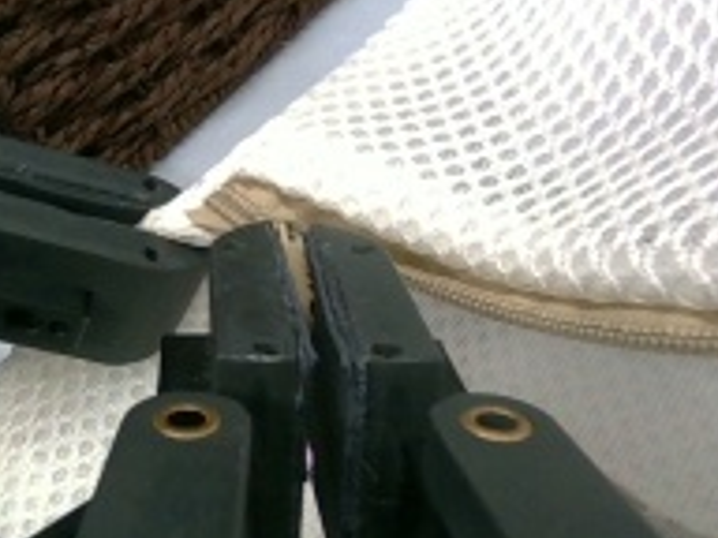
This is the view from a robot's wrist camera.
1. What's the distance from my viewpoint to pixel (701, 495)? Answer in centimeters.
About 12.9 centimeters.
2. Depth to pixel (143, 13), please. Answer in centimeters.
About 17.0 centimeters.
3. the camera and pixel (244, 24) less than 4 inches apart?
No.
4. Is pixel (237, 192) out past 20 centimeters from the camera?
No.
